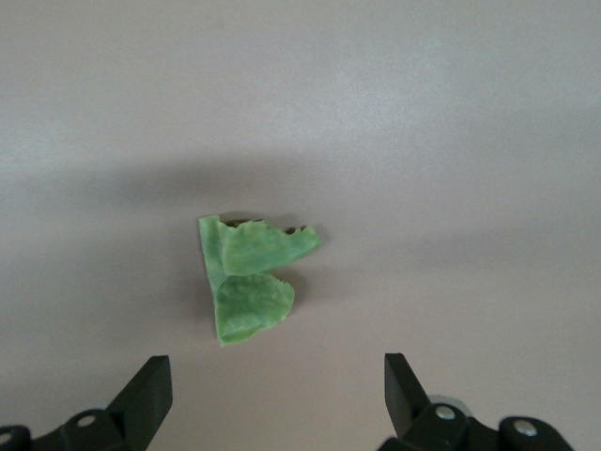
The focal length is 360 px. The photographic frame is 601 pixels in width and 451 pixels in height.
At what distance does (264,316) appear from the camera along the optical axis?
0.958ft

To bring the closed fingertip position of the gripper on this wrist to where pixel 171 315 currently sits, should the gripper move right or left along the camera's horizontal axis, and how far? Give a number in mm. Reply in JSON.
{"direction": "left", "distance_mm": 97}

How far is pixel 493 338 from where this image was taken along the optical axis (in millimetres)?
313

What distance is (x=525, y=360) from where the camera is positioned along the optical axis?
1.046 feet

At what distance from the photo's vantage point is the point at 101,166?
26.8 centimetres

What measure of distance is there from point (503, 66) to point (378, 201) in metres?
0.134

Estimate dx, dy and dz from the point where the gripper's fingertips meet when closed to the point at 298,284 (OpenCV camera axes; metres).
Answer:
(0.007, -0.013, 0.131)

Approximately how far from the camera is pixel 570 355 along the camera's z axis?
0.320 m

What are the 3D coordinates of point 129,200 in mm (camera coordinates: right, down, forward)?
(-132, -20, 274)

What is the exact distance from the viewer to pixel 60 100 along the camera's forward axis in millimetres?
257

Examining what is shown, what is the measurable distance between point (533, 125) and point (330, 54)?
0.539 ft

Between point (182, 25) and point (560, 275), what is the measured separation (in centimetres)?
35.4

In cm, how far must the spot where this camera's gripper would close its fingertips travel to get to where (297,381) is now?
16.8

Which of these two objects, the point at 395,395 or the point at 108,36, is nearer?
the point at 395,395

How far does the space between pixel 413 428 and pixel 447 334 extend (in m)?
0.234

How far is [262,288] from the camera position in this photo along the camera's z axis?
0.287 m

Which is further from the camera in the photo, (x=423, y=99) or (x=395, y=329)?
(x=395, y=329)

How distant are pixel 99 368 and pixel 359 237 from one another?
0.799ft

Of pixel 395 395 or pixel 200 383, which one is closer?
pixel 395 395

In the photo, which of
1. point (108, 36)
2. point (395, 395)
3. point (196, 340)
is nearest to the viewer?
point (395, 395)

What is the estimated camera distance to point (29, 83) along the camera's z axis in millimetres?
254

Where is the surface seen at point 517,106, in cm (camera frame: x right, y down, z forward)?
(16.2, -9.1, 27.1)

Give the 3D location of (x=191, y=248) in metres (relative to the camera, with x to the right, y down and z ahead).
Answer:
(-0.087, 0.017, 0.284)

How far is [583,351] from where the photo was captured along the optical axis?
0.319 meters

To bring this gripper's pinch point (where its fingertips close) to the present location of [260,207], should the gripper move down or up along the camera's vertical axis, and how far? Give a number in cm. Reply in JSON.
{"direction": "up", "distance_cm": 7.5}

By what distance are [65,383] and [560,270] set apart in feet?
1.403

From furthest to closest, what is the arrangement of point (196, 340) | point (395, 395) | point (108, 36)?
point (196, 340) > point (108, 36) > point (395, 395)
